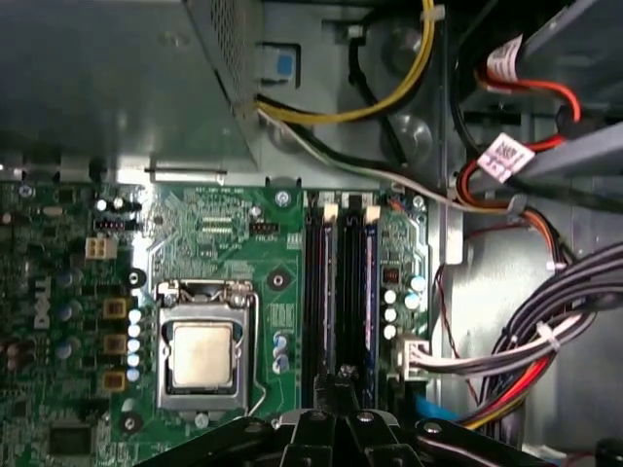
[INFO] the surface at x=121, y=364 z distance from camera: 8 inches
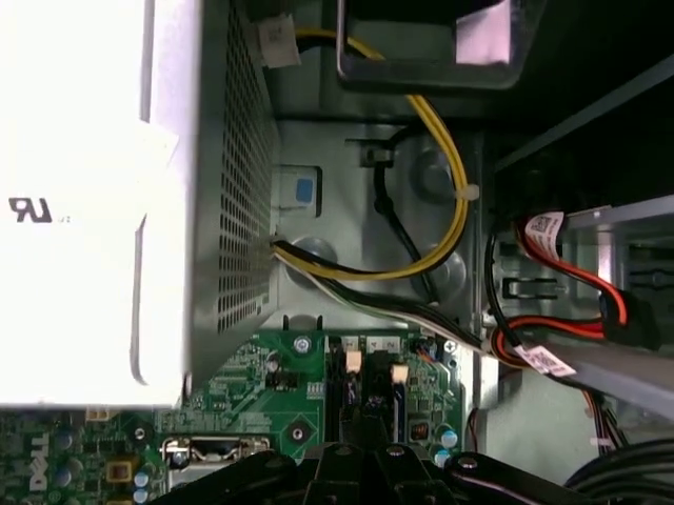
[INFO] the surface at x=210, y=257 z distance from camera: 3 inches
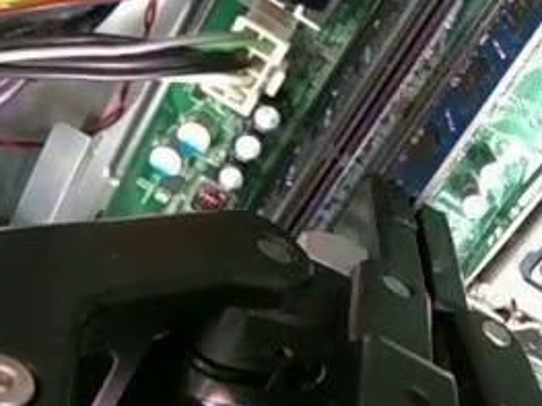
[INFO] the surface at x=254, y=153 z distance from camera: 8 inches
